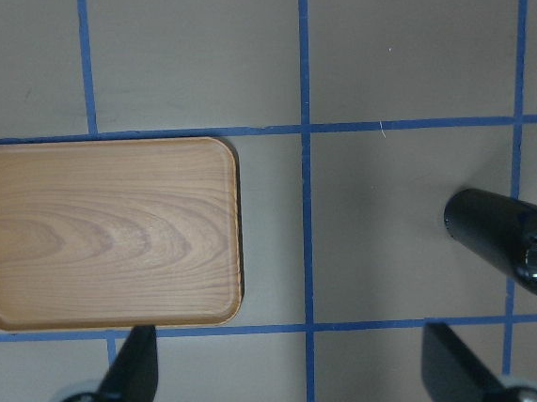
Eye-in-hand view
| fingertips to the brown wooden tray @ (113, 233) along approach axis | 0.347 metres |
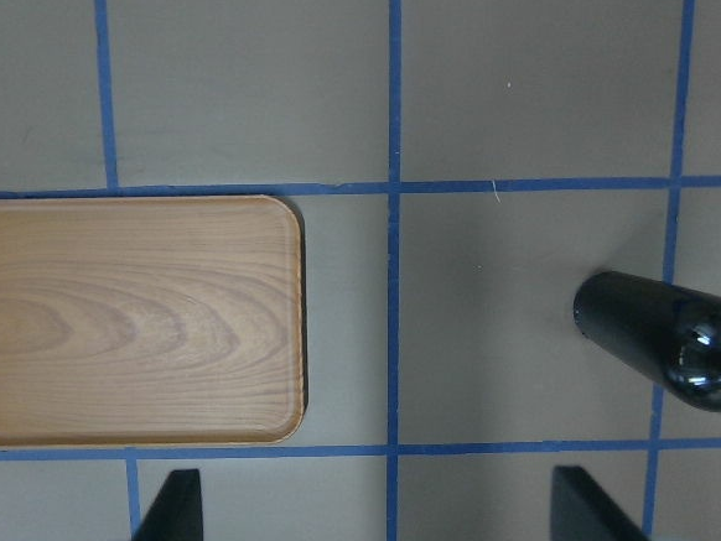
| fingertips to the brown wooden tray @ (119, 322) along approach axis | 0.348 metres |
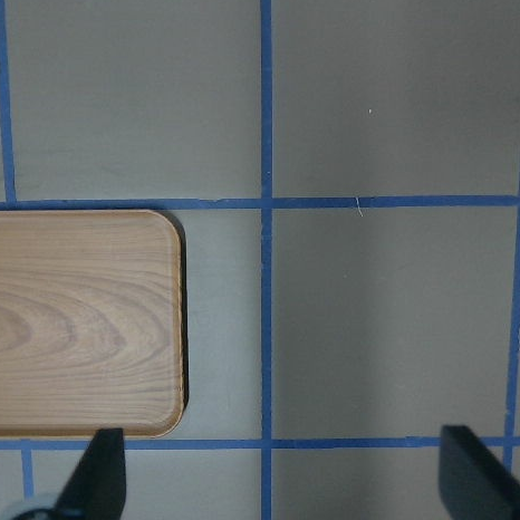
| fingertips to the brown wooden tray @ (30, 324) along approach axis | 0.338 metres |
